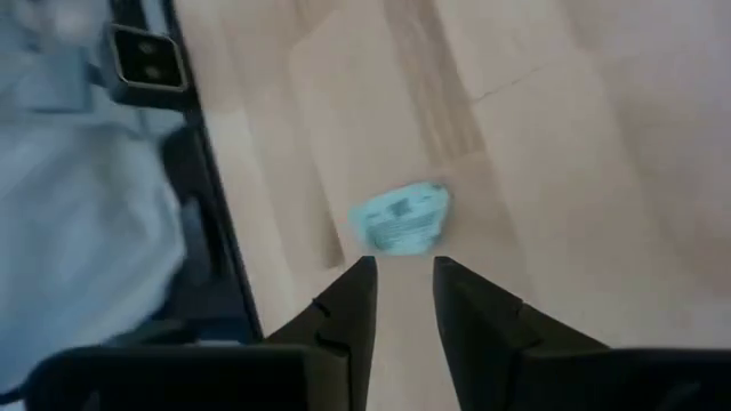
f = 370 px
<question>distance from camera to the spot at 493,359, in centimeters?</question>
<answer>6.6 centimeters</answer>
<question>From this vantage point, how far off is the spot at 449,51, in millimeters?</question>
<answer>179 millimeters</answer>
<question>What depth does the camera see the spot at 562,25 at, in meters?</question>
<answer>0.149 meters</answer>
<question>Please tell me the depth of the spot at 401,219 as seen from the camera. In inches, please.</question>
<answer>7.3 inches</answer>
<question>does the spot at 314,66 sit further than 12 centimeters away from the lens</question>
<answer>yes</answer>
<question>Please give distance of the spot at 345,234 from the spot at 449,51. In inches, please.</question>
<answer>4.7 inches</answer>
